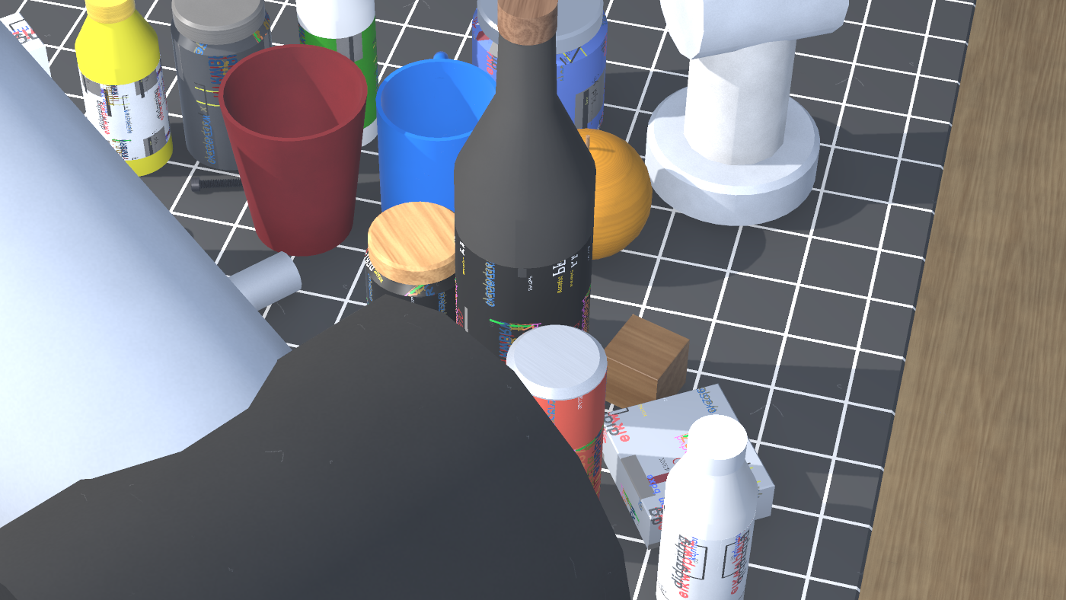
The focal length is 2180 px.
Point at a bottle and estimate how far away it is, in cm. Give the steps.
Location: (523, 195)
Edges: (454, 181), (595, 181)
Span in pixels = 595 - 454 = 141 px
True span ≈ 7.4 cm
Distance = focal length · true span / span in pixels = 2180 · 7.4 / 141 = 114.4 cm
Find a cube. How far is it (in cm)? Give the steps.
Location: (645, 363)
Edges: (626, 406), (661, 327)
Span in pixels = √((661 - 626)² + (406 - 327)²) = 86 px
True span ≈ 5.1 cm
Distance = focal length · true span / span in pixels = 2180 · 5.1 / 86 = 129.3 cm
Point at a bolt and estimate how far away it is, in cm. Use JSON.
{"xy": [213, 183], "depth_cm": 141.6}
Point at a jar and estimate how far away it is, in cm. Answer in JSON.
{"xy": [206, 64], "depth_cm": 136.2}
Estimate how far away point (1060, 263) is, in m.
2.45
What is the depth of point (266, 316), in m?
1.34
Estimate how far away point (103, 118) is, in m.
1.39
